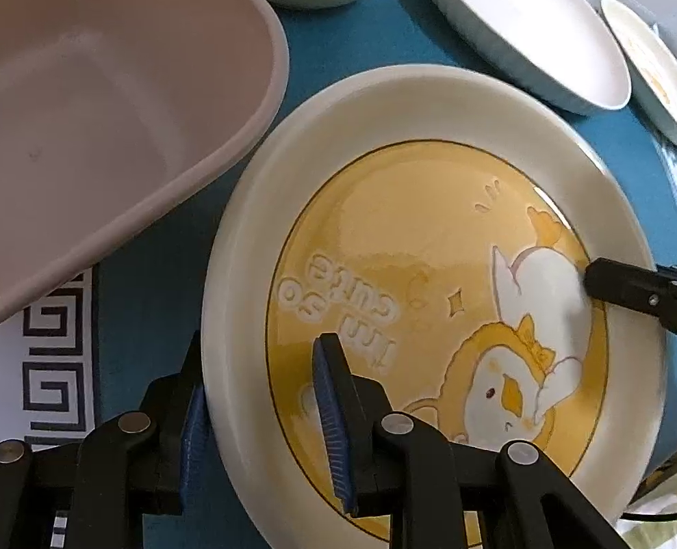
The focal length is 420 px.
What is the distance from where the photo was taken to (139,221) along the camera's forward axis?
0.262 ft

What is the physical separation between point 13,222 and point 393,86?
0.15 metres

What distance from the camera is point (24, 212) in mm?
123

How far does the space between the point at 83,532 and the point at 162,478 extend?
19 millimetres

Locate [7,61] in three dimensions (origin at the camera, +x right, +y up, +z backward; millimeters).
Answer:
(-143, 95, -124)

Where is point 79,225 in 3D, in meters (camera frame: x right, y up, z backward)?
(-0.092, 0.017, -0.129)

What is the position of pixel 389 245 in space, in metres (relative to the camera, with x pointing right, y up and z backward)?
(0.019, 0.010, -0.153)

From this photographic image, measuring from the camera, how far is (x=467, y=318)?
15.8 cm

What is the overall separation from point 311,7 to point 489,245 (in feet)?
0.48

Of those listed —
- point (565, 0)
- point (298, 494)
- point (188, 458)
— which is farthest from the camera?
point (565, 0)

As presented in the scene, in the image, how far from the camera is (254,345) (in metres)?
0.12

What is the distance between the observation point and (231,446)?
9.0 cm

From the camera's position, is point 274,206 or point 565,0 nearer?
point 274,206

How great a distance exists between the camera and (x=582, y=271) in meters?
0.18

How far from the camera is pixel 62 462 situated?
62mm

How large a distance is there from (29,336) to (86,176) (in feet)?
0.21

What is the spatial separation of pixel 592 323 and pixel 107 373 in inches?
8.26

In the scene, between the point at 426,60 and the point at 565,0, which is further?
the point at 565,0

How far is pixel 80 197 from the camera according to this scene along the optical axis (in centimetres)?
13.1

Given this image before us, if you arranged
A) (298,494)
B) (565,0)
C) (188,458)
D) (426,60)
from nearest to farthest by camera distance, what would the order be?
1. (188,458)
2. (298,494)
3. (426,60)
4. (565,0)

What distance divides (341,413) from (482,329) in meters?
0.09

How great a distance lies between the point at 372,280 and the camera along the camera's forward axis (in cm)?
14.7

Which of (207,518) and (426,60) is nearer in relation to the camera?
(207,518)
